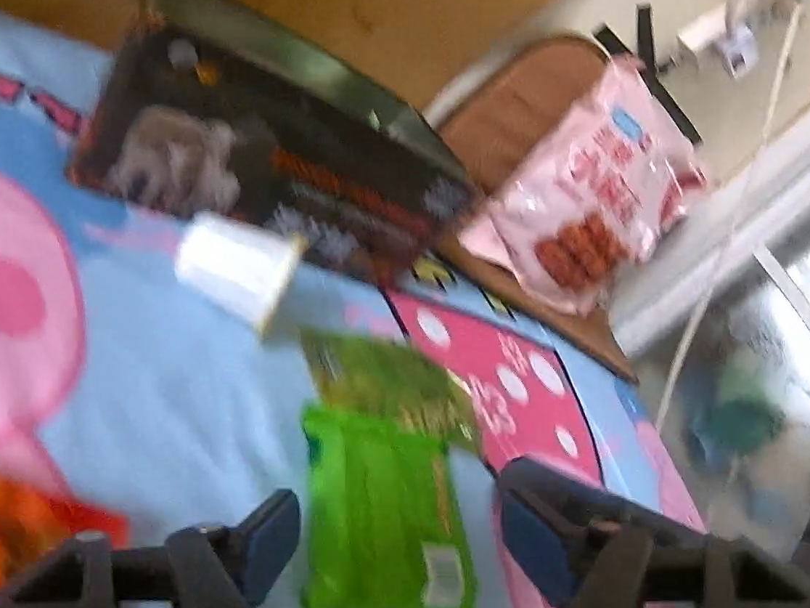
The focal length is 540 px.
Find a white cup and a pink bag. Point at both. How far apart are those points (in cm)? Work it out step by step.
White cup: at (236, 272), depth ≈ 19.5 cm
Pink bag: at (584, 195), depth ≈ 44.9 cm
Gap in the image plane ≈ 25.3 cm
Depth gap = 44.9 − 19.5 = 25.4 cm
Straight-line distance = √(gap in the image plane² + depth gap²) = √(25.3² + 25.4²) = 35.9 cm
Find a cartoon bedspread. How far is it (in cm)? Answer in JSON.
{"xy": [164, 384], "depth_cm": 17.4}
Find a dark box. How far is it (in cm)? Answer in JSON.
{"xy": [266, 165], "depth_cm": 22.7}
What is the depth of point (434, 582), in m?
0.180
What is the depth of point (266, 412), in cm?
20.1
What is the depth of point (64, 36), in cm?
25.7
